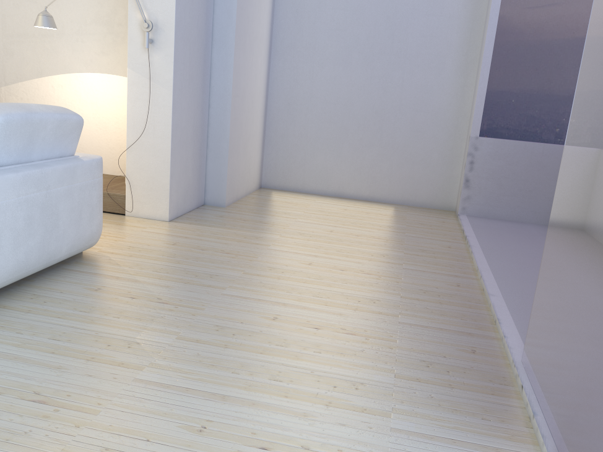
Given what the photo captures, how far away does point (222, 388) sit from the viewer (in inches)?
75.7

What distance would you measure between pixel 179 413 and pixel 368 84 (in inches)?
170

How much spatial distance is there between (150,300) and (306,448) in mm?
1266

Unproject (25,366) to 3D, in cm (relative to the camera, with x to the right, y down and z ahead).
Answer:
(-98, 50, 195)

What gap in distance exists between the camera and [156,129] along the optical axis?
13.0ft

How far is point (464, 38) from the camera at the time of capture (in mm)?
5171

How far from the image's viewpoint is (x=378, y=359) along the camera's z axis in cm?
224

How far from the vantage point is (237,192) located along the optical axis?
5.06 m

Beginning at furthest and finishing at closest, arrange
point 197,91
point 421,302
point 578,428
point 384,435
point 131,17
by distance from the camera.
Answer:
1. point 197,91
2. point 131,17
3. point 421,302
4. point 384,435
5. point 578,428

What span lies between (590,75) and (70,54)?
4.25 m

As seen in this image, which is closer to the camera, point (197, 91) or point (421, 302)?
point (421, 302)

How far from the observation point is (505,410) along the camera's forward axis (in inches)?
76.4

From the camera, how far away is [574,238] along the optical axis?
70.4 inches

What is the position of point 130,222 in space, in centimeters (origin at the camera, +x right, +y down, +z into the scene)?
(-125, -3, 400)

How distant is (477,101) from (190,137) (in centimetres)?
259

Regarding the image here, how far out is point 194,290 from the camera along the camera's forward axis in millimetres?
2798

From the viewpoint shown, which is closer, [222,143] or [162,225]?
[162,225]

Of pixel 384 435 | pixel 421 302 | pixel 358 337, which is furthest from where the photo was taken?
pixel 421 302

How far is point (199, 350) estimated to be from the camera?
85.7 inches

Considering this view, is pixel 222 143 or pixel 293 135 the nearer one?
pixel 222 143

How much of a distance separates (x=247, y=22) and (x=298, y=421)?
3802 millimetres

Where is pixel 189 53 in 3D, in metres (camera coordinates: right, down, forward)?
(-0.83, -1.28, 4.07)

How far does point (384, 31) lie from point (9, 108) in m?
3.76
